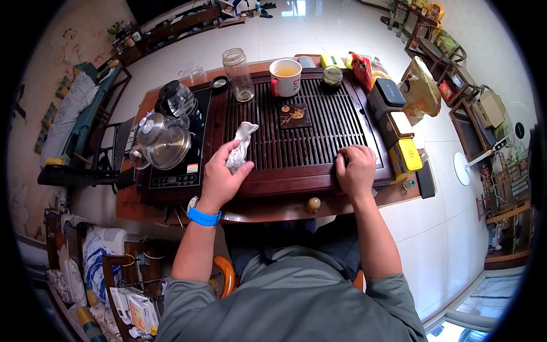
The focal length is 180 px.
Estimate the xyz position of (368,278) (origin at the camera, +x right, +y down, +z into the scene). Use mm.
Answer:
(219, 256, 308)

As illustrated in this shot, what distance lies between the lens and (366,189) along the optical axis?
1.121 feet

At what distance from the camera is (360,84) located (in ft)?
1.669

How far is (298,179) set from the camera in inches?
15.63

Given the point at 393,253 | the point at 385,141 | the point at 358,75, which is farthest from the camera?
the point at 358,75

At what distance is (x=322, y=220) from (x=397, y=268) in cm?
85.3

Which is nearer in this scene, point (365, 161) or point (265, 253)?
point (365, 161)

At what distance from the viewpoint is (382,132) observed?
43.8 centimetres

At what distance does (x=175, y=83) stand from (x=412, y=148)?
2.306ft

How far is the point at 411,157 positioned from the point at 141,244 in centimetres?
125.6

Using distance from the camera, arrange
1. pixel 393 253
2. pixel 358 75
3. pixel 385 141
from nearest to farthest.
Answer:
pixel 393 253 → pixel 385 141 → pixel 358 75

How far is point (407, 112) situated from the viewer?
0.415 m

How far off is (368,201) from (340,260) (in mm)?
295

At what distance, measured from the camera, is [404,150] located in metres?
0.356

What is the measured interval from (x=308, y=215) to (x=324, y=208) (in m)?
0.063

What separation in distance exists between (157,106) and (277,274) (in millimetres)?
559

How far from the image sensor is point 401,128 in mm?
376

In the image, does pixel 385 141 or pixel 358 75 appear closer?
pixel 385 141

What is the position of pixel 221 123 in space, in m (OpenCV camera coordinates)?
(-0.161, -0.136, 0.492)

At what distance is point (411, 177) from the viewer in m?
0.466

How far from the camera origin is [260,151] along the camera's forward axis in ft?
1.480

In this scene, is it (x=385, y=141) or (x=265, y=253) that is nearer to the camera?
(x=385, y=141)

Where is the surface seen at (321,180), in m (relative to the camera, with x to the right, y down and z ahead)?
(0.106, 0.026, 0.392)
